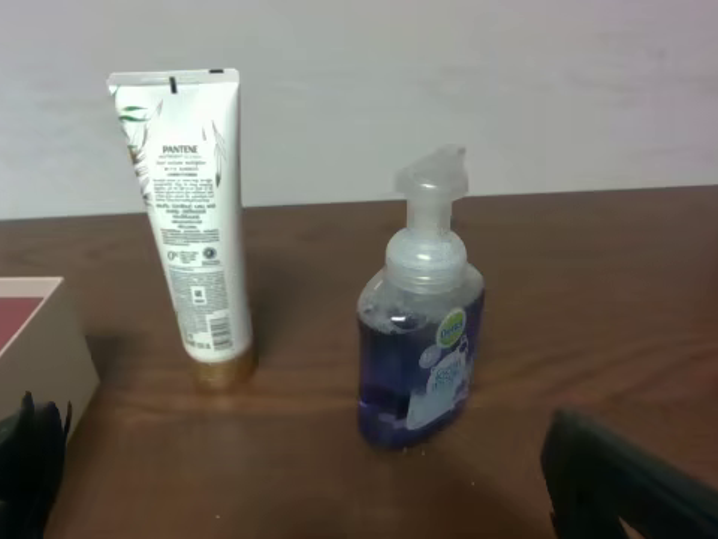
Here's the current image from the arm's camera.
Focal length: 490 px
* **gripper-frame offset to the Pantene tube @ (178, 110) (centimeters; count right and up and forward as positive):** (-6.8, 4.0, 20.2)
